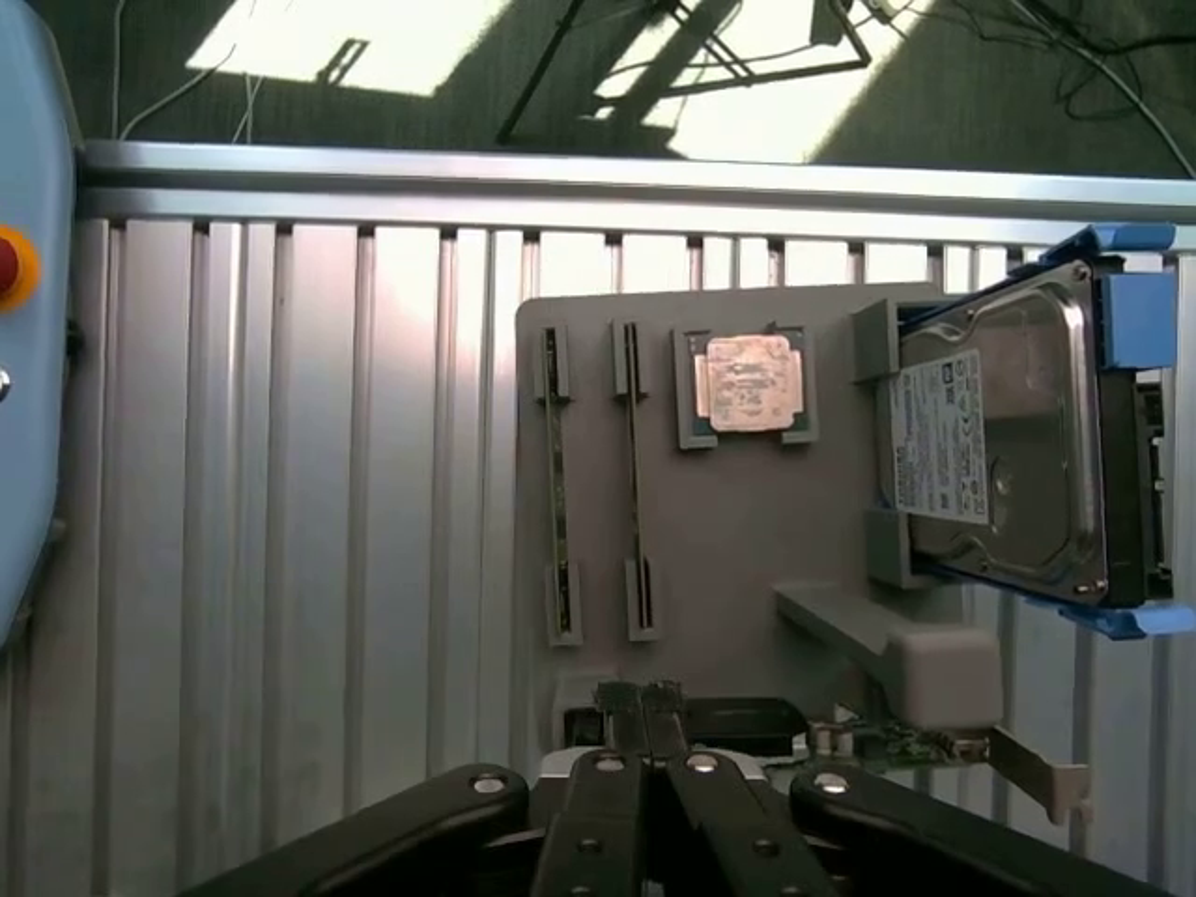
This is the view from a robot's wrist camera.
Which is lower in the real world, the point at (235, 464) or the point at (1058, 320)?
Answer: the point at (235, 464)
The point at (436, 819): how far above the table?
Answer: 10.5 inches
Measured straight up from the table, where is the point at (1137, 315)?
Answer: 6.3 inches
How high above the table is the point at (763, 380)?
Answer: 0.9 inches
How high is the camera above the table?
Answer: 14.1 inches
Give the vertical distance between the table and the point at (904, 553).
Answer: 1.8 inches
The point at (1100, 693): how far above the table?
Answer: 0.0 inches
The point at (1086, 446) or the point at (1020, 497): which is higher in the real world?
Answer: the point at (1086, 446)
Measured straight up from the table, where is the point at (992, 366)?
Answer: 4.5 inches
